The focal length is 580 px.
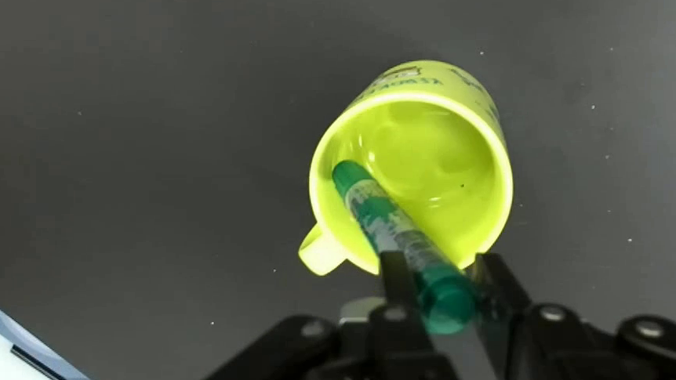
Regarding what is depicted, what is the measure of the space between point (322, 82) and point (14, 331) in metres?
0.685

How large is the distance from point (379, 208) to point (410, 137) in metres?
0.099

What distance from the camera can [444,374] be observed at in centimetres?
9.7

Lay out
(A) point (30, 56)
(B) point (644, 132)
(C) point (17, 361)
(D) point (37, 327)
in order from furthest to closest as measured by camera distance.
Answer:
(C) point (17, 361) > (D) point (37, 327) > (A) point (30, 56) > (B) point (644, 132)

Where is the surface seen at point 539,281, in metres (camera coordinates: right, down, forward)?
(0.122, 0.056, 0.346)

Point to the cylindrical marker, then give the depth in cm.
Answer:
(394, 233), 19.4 cm

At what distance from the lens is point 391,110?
30.4 centimetres

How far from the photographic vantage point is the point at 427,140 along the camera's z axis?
30.4 centimetres

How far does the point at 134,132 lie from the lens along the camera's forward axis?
0.369 meters

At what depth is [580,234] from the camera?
13.00 inches

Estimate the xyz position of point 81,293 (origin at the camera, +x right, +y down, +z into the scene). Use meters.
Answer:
(-0.193, 0.078, 0.430)

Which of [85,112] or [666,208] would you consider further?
[85,112]

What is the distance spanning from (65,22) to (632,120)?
326 mm

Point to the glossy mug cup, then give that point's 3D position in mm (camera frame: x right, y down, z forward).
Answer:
(435,150), at (51, -20, 303)

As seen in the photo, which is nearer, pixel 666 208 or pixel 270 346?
pixel 270 346

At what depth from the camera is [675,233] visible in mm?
318

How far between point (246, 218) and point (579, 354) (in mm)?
291

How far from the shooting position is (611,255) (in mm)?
331

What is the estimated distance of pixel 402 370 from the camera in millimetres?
98
